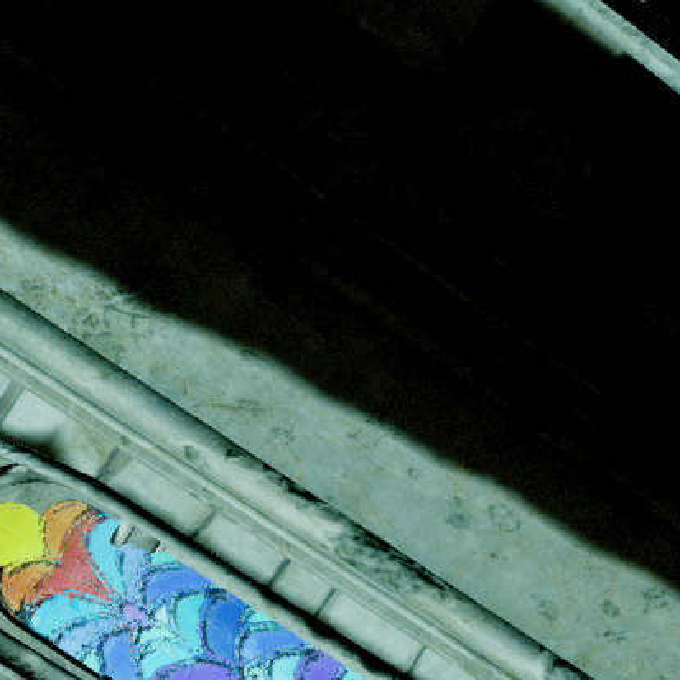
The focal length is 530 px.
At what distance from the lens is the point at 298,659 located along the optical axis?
5.64 metres

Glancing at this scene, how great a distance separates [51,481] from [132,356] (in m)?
1.23

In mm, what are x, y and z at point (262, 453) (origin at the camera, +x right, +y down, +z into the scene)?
(-175, 264, 1320)

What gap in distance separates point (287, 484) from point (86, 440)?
84 cm

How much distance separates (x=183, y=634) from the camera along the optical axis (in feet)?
16.7

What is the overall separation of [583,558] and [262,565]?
1009 millimetres

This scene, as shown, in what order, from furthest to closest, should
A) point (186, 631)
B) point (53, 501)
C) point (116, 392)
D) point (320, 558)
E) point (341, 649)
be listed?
point (186, 631) > point (53, 501) > point (341, 649) > point (320, 558) > point (116, 392)

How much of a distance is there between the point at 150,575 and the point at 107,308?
4905mm

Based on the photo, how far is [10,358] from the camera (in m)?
1.46

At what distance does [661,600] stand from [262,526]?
1.05 metres

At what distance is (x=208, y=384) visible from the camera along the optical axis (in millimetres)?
1303

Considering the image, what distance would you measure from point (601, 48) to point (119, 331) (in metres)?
1.44

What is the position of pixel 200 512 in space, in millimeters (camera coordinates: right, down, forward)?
(-434, 543, 1814)

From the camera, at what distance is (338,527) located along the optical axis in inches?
51.4

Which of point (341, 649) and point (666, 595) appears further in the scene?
point (341, 649)

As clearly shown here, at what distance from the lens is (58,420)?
70.8 inches

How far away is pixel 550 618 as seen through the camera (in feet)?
4.41

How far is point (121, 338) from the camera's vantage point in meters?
1.30

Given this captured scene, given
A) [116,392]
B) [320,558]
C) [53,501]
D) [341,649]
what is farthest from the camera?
[53,501]

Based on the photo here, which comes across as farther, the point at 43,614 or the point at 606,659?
the point at 43,614

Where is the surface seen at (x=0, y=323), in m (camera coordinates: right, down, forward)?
(-0.75, -0.05, 1.27)

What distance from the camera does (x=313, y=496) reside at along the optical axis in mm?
1322
